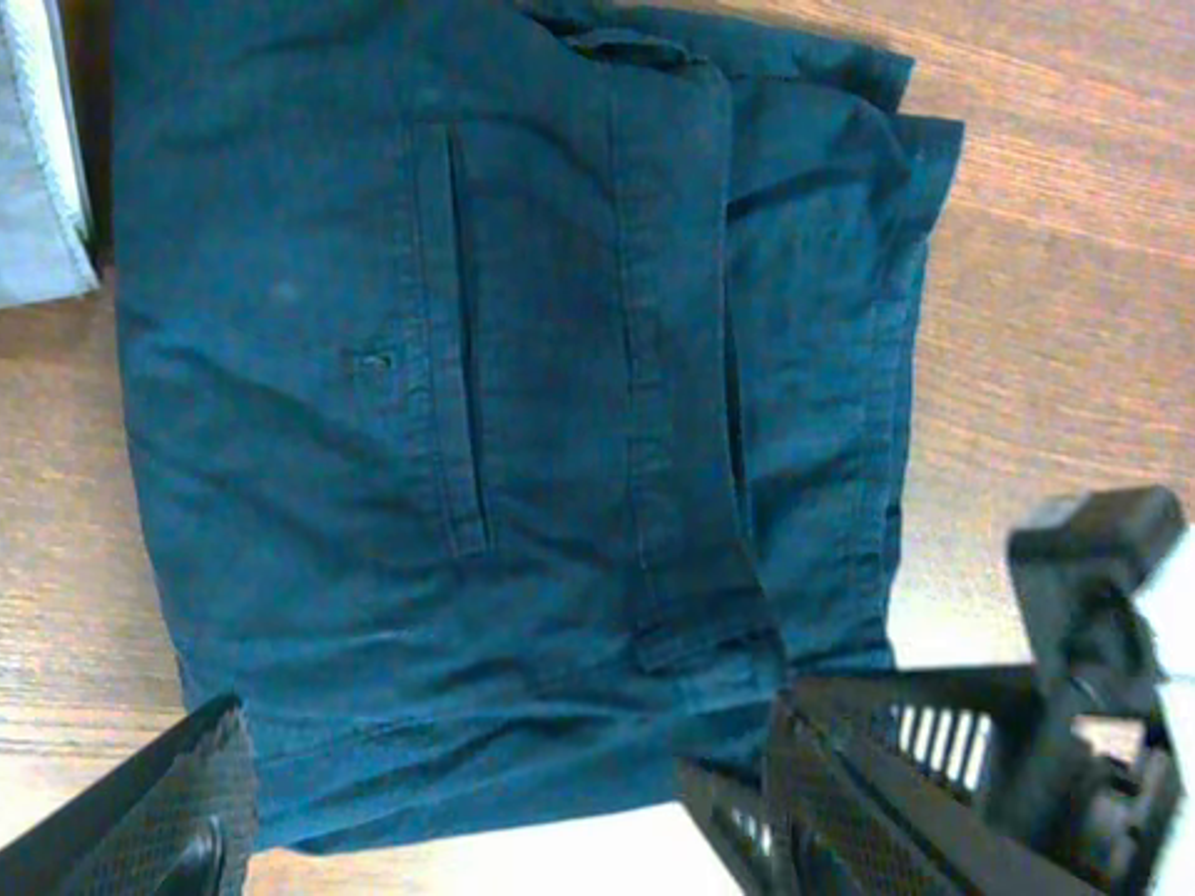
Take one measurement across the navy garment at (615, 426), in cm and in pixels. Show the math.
True span: about 29.0 cm
Edge pixels: (128, 426), (907, 426)
Span in pixels = 907 - 128 = 779 px
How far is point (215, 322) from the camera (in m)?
0.251
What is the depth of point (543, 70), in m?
0.270
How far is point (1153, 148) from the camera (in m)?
0.336
